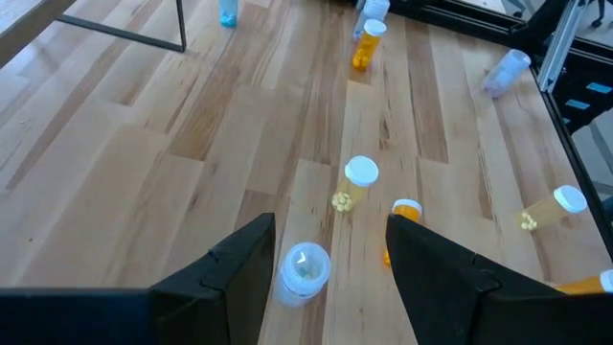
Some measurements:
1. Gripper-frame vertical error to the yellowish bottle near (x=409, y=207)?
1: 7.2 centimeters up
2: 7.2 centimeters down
2
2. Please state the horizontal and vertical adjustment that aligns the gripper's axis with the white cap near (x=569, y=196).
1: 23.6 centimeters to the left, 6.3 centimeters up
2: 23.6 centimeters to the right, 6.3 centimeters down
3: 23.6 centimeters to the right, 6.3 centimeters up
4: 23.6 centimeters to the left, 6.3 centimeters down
2
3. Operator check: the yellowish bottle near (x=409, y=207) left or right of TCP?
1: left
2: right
2
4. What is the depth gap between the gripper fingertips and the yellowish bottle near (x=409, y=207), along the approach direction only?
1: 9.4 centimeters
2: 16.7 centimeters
2
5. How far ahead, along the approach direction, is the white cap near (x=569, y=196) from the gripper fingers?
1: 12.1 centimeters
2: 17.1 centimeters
2
